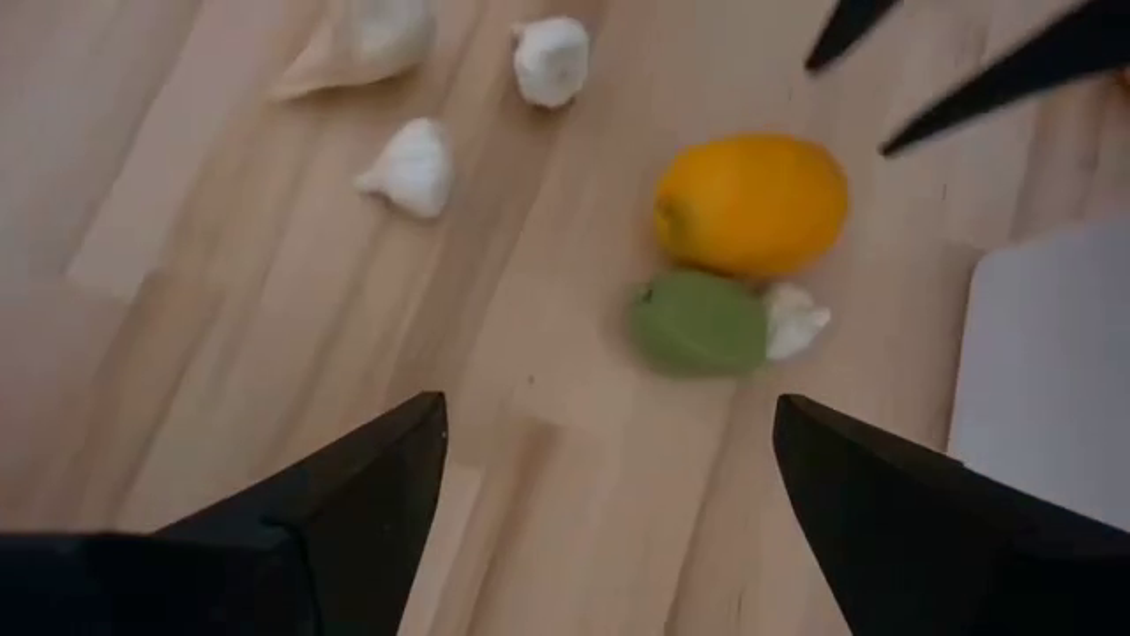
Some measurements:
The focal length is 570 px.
Find the true width of the green fruit at pixel (696,317). Use inches. Digits only.
=> 1.5
What's the range from the camera to the yellow fruit at pixel (751,196)? Use inches. Digits only.
=> 8.3
Depth to the green fruit at pixel (696,317), please. Use inches. Digits only.
=> 8.3
Estimate the yellow fruit at pixel (751,196)'s real width, not how big it looks in the image. Use inches. Digits only.
=> 2.1
who is bigger, the green fruit at pixel (696,317) or the yellow fruit at pixel (751,196)?
=> yellow fruit
